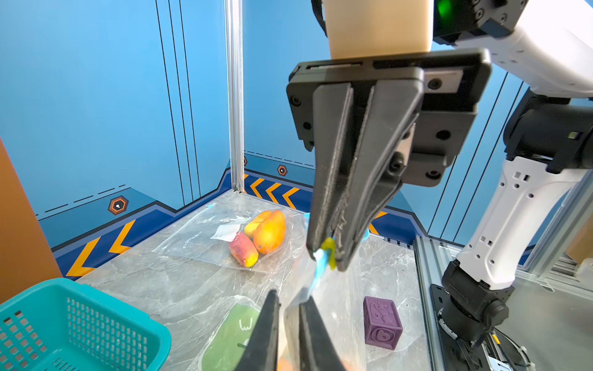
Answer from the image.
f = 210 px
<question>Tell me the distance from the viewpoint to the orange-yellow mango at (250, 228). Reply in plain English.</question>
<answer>Measured from the camera, the orange-yellow mango at (250, 228) is 0.597 metres away.</answer>
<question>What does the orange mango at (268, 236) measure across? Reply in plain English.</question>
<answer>The orange mango at (268, 236) is approximately 0.076 metres in width.</answer>
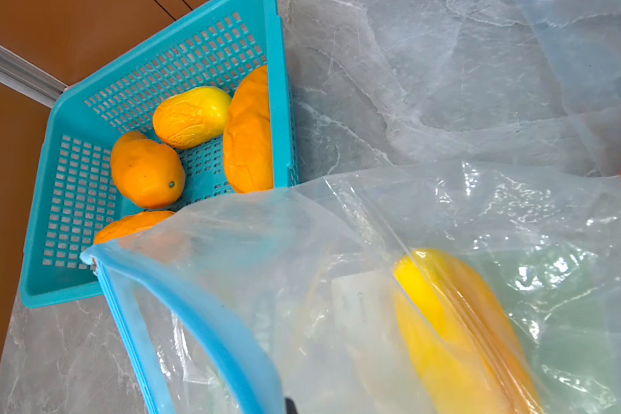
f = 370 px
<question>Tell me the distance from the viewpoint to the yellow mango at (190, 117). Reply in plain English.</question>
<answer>Measured from the camera, the yellow mango at (190, 117) is 0.430 metres away.</answer>
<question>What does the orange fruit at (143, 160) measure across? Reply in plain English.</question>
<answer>The orange fruit at (143, 160) is approximately 0.071 metres in width.</answer>
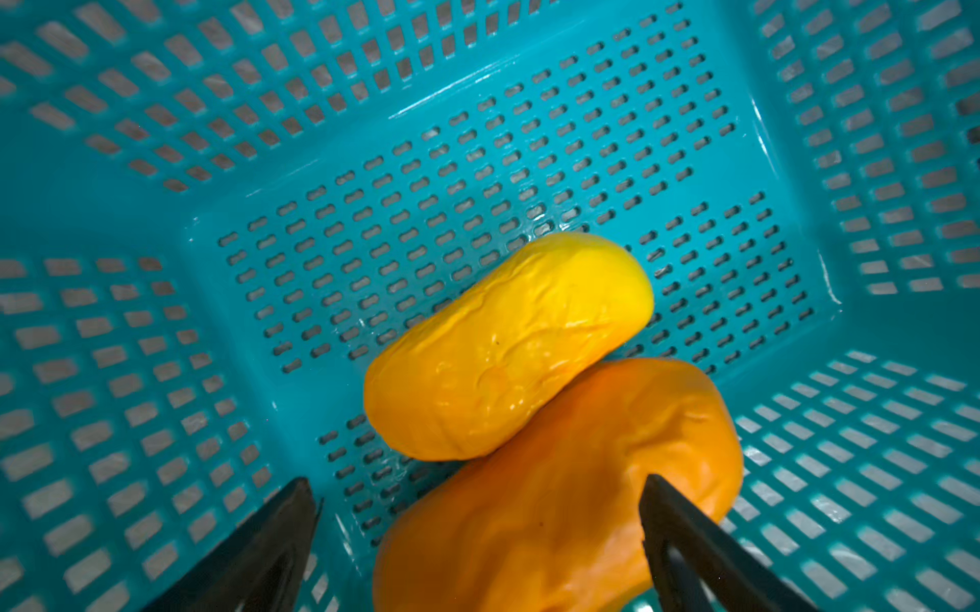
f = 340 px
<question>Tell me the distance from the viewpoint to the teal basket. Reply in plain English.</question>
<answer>Measured from the camera, the teal basket is 0.156 metres away.</answer>
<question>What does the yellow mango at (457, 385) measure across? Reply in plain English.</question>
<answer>The yellow mango at (457, 385) is approximately 0.047 metres in width.</answer>
